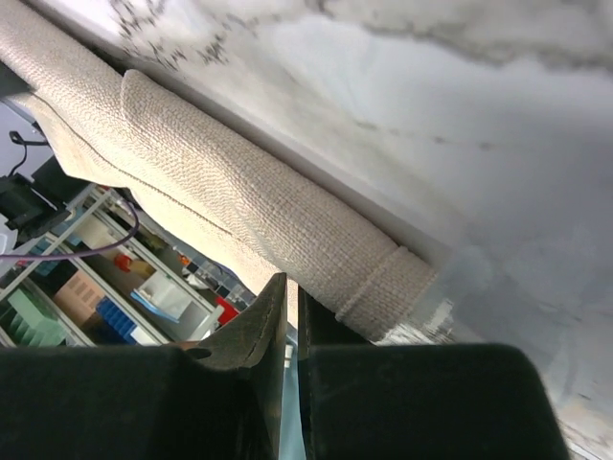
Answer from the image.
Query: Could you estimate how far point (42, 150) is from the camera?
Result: Close to 614 millimetres.
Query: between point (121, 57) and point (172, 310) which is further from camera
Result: Point (172, 310) lies farther out.
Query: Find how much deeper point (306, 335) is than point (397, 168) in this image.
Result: About 26 millimetres further away.
